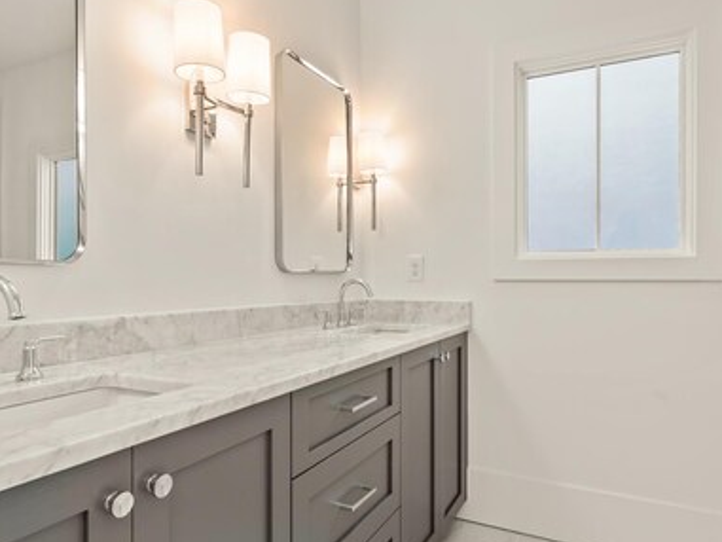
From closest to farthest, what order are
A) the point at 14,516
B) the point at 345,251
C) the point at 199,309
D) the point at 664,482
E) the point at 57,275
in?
the point at 14,516 < the point at 57,275 < the point at 199,309 < the point at 664,482 < the point at 345,251

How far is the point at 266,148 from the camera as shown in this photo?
201 cm

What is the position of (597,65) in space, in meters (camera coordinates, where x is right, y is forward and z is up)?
(0.95, 2.17, 0.83)

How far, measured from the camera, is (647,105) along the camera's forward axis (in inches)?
82.7

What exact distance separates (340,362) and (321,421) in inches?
5.4

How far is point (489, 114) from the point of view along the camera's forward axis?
230 centimetres

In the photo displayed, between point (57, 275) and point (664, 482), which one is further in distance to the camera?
point (664, 482)

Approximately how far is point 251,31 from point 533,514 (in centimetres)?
215

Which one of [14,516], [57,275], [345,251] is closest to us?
[14,516]

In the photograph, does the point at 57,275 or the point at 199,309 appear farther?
the point at 199,309

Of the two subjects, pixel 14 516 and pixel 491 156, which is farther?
pixel 491 156

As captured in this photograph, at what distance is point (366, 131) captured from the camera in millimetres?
2488

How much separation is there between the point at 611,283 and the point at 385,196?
1036 millimetres

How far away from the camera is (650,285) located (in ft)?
6.65

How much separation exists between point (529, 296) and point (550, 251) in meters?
0.21

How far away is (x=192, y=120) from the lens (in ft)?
5.37

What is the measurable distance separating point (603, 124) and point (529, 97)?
325 millimetres

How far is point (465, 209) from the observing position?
2.36 m

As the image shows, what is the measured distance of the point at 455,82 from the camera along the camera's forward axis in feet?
7.83

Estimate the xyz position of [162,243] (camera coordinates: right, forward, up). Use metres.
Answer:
(-0.57, 1.56, 0.08)

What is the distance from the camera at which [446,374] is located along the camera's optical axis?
82.8 inches

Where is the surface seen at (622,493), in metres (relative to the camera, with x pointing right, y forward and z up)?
(0.99, 2.09, -0.84)

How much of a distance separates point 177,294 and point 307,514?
76 cm
